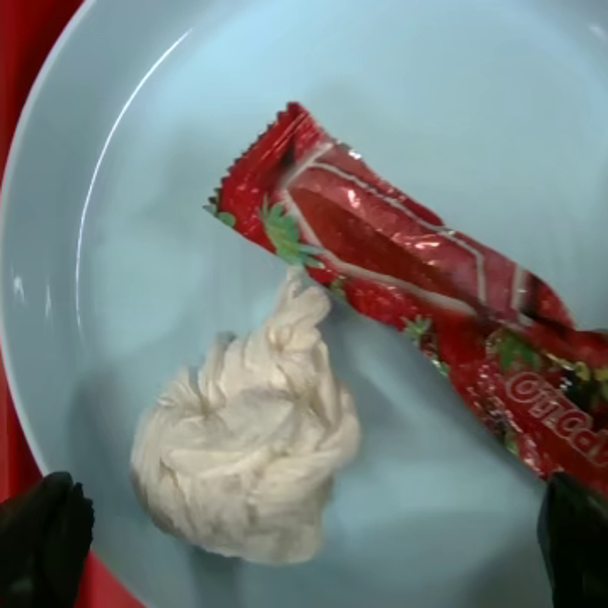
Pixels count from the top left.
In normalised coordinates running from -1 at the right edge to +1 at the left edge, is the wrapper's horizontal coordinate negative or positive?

negative

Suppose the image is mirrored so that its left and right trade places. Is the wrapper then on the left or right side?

left

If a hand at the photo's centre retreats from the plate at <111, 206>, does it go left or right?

right

